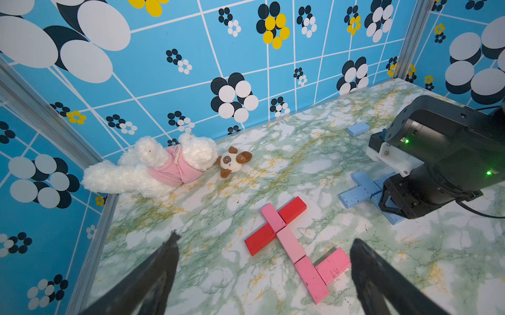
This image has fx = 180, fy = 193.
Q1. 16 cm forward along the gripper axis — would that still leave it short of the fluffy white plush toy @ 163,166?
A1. yes

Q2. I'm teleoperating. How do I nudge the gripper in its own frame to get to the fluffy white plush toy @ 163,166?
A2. left 22.5 cm, down 13.2 cm and forward 28.6 cm

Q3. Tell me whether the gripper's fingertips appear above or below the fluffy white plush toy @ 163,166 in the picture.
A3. below

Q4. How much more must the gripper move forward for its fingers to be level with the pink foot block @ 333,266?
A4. 12.9 cm

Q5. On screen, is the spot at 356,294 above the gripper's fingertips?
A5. no

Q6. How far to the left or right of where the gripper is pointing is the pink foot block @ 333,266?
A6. right 12.9 cm

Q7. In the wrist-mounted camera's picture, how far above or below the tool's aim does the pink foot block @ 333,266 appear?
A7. down 22.9 cm

